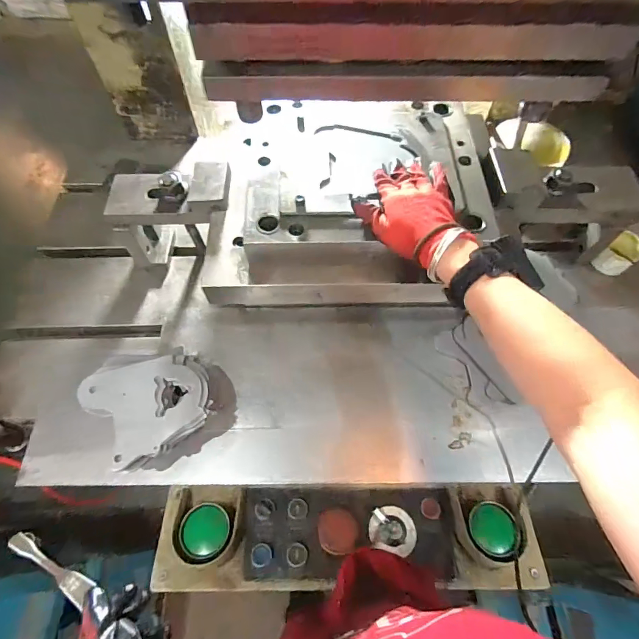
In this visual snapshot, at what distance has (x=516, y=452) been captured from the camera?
21.25 inches

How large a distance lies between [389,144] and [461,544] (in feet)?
1.903

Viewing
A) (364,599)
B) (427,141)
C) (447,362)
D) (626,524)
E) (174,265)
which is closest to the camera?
(626,524)

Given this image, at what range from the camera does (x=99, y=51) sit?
2.197 feet

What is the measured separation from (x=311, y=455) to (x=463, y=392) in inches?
9.67

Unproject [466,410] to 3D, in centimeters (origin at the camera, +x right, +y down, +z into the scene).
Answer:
(21.7, 13.4, 57.7)

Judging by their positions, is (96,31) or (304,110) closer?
(304,110)

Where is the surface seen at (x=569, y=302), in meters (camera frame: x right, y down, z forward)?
(0.432, -0.030, 0.674)

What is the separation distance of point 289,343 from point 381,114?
14.82 inches

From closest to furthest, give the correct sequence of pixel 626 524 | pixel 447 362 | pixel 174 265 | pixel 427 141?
pixel 626 524 < pixel 427 141 < pixel 447 362 < pixel 174 265

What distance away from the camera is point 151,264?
2.233 feet

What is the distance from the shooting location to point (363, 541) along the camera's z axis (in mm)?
563

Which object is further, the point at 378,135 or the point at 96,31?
the point at 96,31

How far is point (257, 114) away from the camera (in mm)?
354

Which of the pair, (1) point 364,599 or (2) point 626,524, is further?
(1) point 364,599

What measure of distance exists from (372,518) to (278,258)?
40.2 cm

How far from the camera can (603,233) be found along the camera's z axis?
2.137 feet

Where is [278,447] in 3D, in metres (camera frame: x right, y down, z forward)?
(-0.059, 0.186, 0.569)

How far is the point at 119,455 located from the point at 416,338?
17.46 inches

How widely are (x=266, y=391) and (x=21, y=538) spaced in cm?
33.4

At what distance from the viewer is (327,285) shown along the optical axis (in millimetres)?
528

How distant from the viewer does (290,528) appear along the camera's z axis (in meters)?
0.563

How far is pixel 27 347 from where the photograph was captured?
1.938 ft
